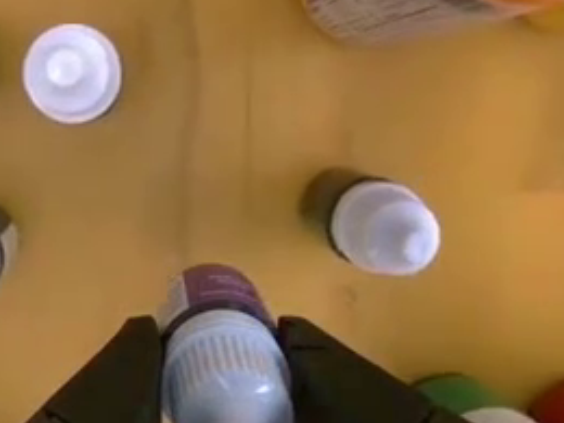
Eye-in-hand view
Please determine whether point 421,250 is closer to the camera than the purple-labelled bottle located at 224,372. no
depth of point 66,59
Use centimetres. Depth: 11.7 centimetres.
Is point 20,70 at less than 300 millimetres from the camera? yes
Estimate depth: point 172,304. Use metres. Looks like 0.109 metres.
